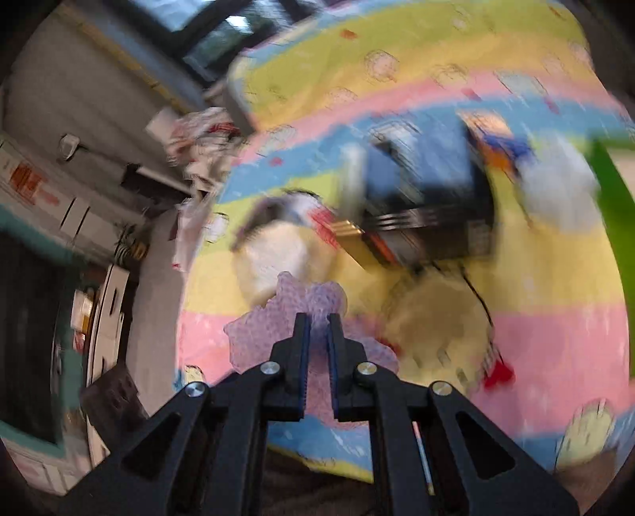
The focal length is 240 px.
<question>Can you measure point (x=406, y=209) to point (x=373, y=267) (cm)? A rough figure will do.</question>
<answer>approximately 10 cm</answer>
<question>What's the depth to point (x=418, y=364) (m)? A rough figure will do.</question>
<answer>approximately 0.21 m</answer>
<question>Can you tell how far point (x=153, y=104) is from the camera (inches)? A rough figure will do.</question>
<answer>approximately 34 in</answer>
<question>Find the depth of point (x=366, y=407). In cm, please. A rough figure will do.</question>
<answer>approximately 6 cm</answer>
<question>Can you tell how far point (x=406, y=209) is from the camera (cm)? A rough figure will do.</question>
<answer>approximately 18 cm</answer>
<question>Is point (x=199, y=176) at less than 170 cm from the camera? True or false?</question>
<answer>true</answer>
